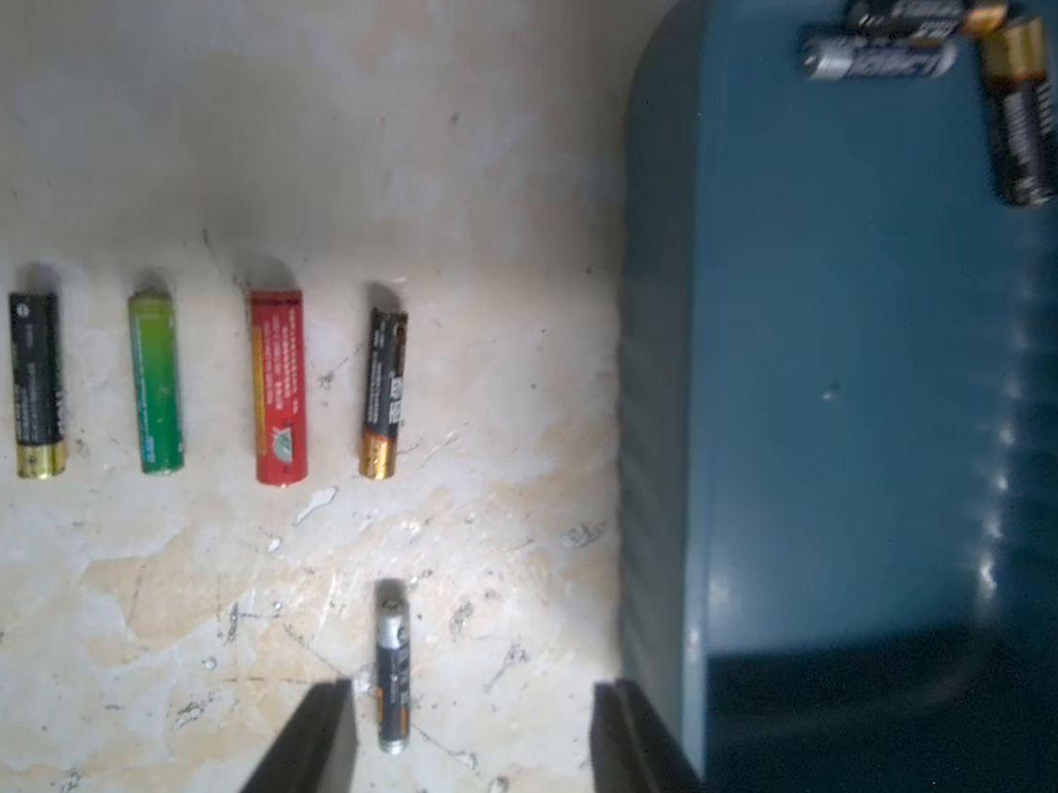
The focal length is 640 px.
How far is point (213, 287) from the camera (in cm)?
16.6
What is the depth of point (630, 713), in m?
0.089
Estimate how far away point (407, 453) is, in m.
0.182
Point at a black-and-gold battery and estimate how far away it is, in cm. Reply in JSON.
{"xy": [28, 307], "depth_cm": 15.0}
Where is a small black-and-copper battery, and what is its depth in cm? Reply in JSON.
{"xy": [382, 414], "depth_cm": 16.9}
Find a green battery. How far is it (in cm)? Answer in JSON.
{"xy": [148, 307], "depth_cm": 15.5}
